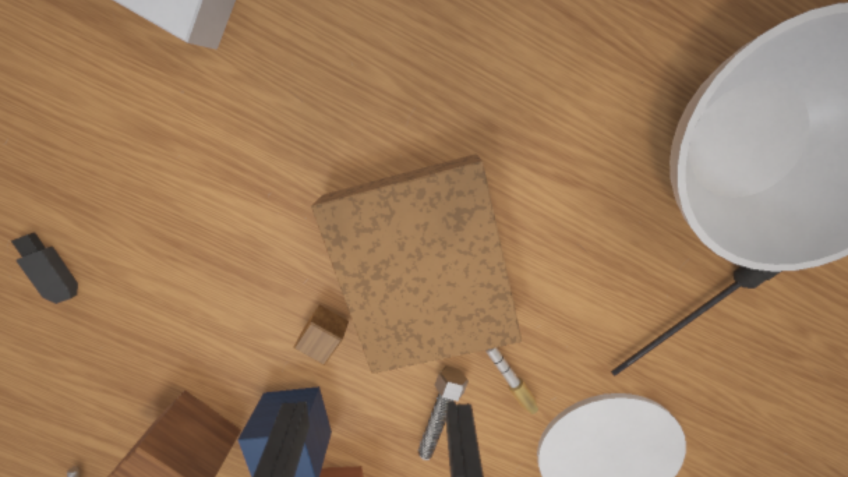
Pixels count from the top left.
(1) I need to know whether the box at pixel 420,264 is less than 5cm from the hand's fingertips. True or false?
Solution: False
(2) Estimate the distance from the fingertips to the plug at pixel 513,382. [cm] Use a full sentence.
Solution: The plug at pixel 513,382 lies roughly 13.6cm from the fingertips.
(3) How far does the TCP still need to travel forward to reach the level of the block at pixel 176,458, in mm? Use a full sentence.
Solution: To be level with the block at pixel 176,458, the gripper must still advance 65mm.
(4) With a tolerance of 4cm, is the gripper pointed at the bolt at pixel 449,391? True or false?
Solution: False
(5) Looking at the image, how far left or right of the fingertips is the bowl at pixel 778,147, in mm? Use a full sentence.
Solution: To be in line with the bowl at pixel 778,147, the fingertips should slide 180mm to the right.
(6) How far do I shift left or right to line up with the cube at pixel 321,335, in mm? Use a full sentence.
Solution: Laterally, the cube at pixel 321,335 lies away from the gripper tips by 38mm to the left.
